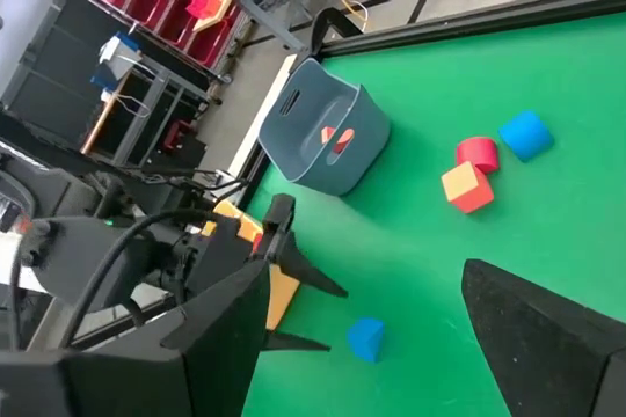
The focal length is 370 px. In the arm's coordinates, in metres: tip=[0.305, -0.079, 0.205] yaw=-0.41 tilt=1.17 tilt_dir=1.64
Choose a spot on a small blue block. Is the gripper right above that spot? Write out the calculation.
Small blue block: at (526, 134)
Going straight down, the gripper lands at: (603, 370)
Error right in the image: about 0.014 m, after correcting for the viewing angle (in raw pixels, the point is left of the landing spot)
Error up in the image: about 0.178 m
Image right, in the arm's axes = (cos(yaw), sin(yaw)) = (cos(-0.41), sin(-0.41)) = (0.917, -0.399)
Image up, in the arm's axes = (-sin(yaw), cos(yaw)) = (0.399, 0.917)
Move = error right * image right + error up * image up = 0.014 * (0.917, -0.399) + 0.178 * (0.399, 0.917) = (0.084, 0.158) m
Target = tip + move = (0.305, -0.079) + (0.084, 0.158) = (0.389, 0.079) m
Distance to move = sqrt(0.084^2 + 0.158^2) = 0.179 m
Lined up (within 0.02 m)? 0.179 >= 0.02, so no
